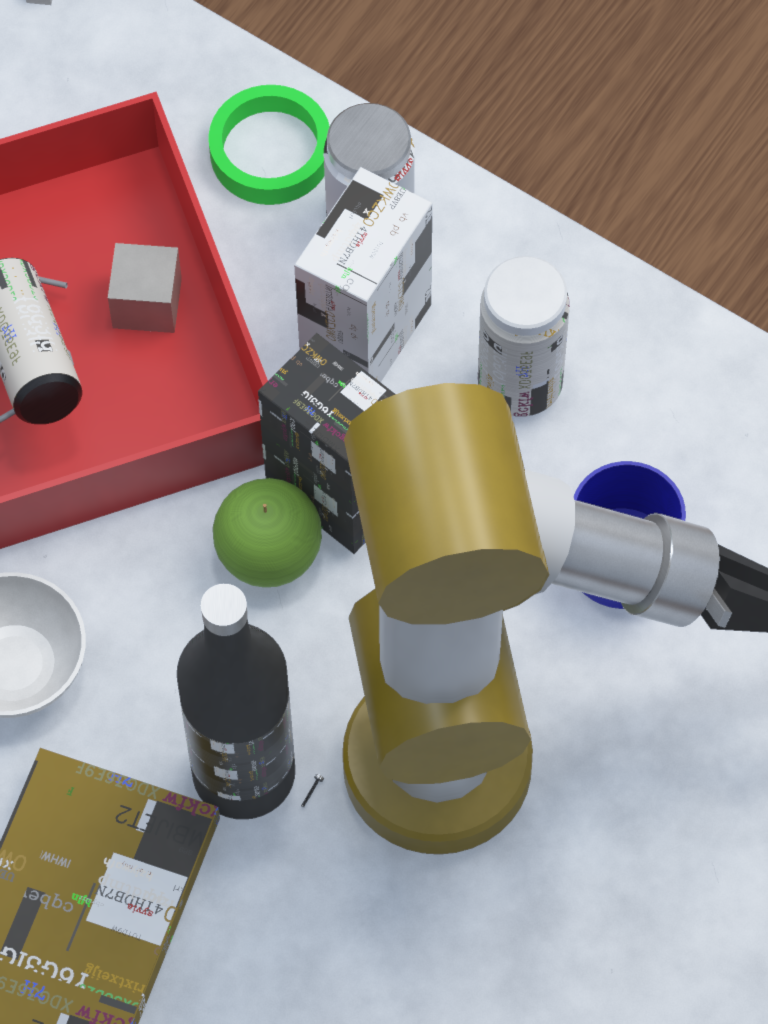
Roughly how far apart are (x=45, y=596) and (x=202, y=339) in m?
0.255

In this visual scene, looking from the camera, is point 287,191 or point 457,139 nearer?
point 287,191

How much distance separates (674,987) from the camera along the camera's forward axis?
2472mm

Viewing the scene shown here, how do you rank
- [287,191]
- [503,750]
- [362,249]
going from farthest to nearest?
[287,191], [362,249], [503,750]

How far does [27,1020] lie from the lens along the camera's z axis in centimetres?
244.0

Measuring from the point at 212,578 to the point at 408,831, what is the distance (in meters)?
0.262

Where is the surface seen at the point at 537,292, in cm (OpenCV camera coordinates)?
(11.3, -16.1, 255.0)

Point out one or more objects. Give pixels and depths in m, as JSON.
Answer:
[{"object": "bottle", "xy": [236, 710], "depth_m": 2.353}]

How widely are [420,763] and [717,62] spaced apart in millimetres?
1474

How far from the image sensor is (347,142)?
8.641 feet

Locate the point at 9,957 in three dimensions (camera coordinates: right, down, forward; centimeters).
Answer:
(-26.5, 31.6, 246.0)

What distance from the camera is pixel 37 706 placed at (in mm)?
2523

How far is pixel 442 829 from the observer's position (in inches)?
97.93

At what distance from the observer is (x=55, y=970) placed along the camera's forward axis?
96.68 inches

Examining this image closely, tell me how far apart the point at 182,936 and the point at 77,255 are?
567mm

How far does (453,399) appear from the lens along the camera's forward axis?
2118mm

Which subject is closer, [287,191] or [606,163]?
[287,191]

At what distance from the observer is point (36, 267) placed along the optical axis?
8.939 feet
